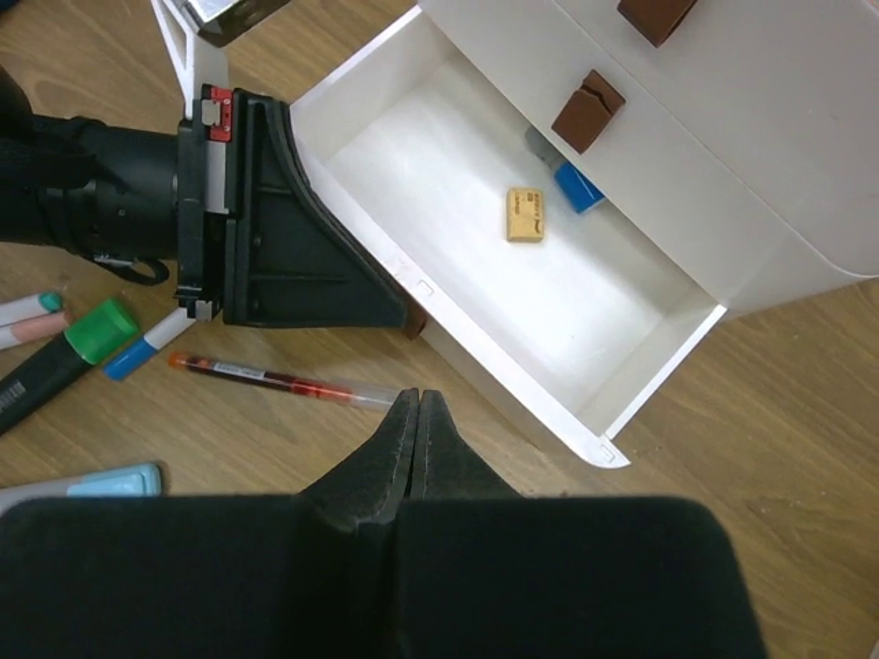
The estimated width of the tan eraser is 25mm.
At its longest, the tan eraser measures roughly 35mm.
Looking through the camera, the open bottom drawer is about 357mm away.
